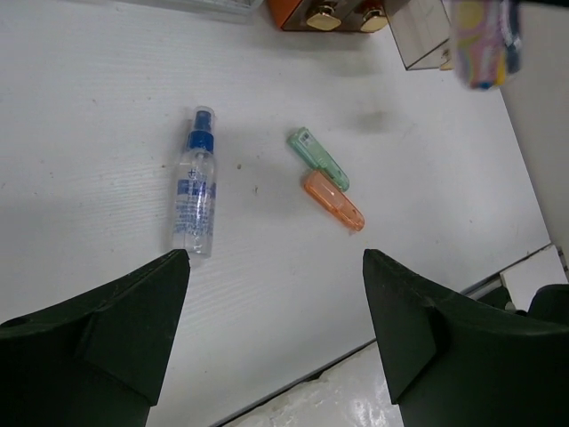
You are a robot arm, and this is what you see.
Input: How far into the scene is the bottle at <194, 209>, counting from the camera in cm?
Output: 27.9
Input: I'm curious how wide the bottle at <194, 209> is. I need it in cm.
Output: 3.2
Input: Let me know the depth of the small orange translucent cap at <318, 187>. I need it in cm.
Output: 36.5
